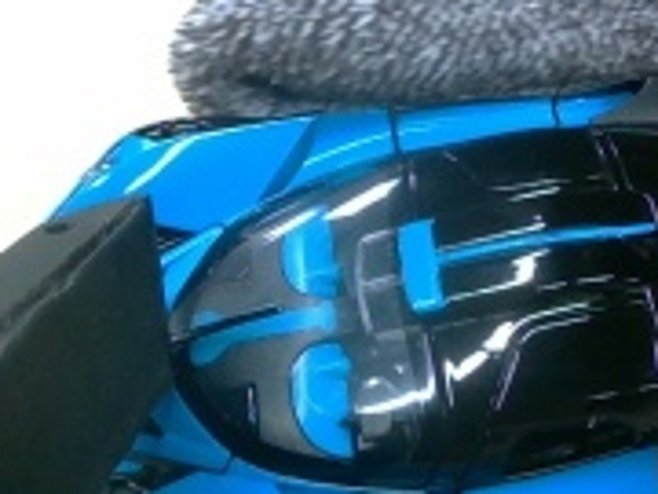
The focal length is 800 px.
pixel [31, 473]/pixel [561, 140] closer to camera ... pixel [31, 473]
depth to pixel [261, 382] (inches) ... 4
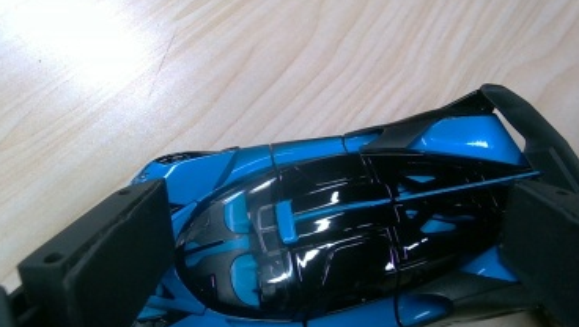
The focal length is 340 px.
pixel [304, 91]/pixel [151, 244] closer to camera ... pixel [151, 244]
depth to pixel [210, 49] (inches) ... 7
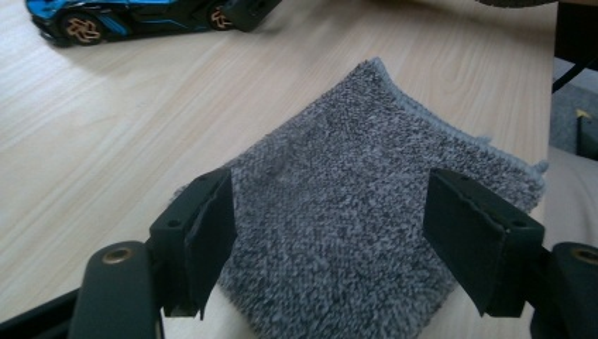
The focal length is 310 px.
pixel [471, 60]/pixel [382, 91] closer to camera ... pixel [382, 91]
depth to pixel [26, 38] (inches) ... 8
